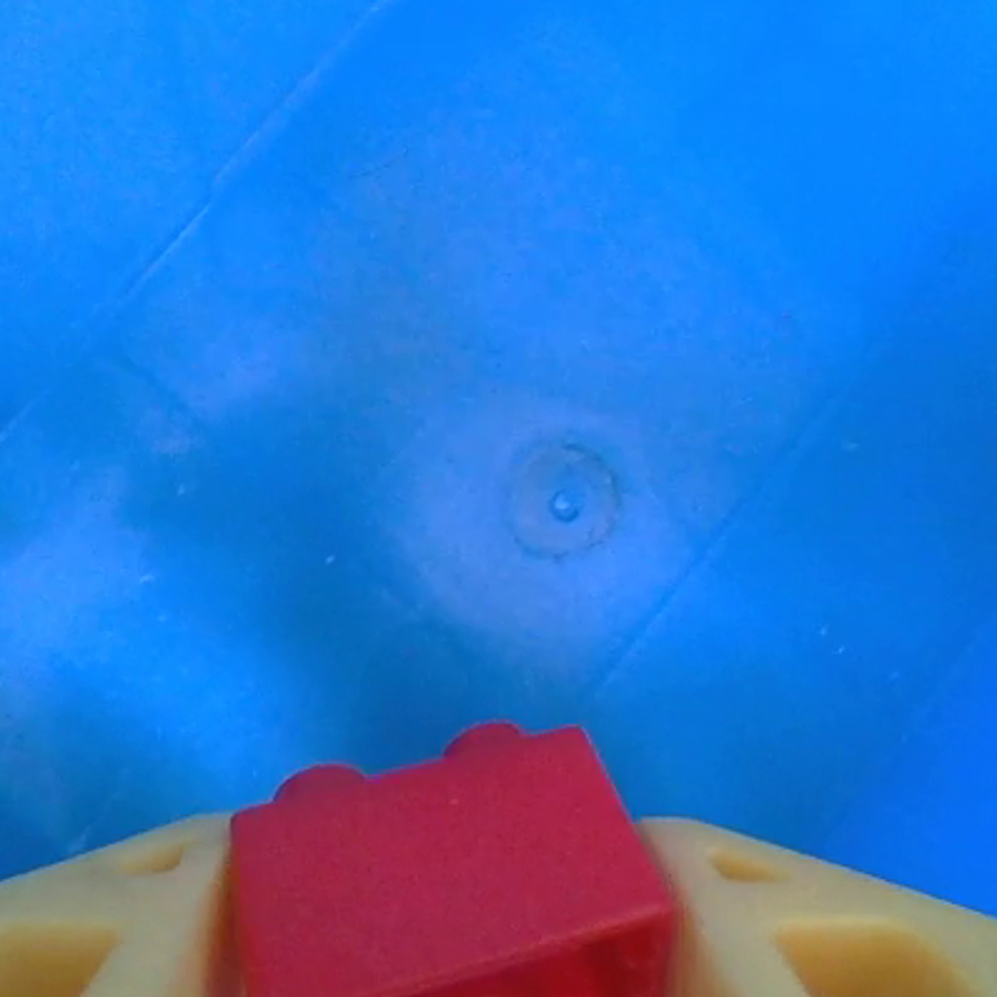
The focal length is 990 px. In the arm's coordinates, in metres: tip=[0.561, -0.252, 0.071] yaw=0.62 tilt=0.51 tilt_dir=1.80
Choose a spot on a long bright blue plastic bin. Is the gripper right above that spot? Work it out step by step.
Long bright blue plastic bin: at (657, 326)
Spot straight below the gripper: (447, 874)
Error right in the picture ~ 0.039 m
Error up in the picture ~ 0.061 m
Picture right, in the arm's axes = (cos(yaw), sin(yaw)) = (cos(0.62), sin(0.62)) = (0.814, 0.581)
Picture up, in the arm's axes = (-sin(yaw), cos(yaw)) = (-0.581, 0.814)
Move = error right * picture right + error up * picture up = 0.039 * (0.814, 0.581) + 0.061 * (-0.581, 0.814) = (-0.004, 0.072) m
New position = tip + move = (0.561, -0.252) + (-0.004, 0.072) = (0.557, -0.180) m
Length of the move = sqrt((-0.004)**2 + 0.072**2) = 0.072 m
Lined up (within 0.02 m)? 0.072 >= 0.02, so no
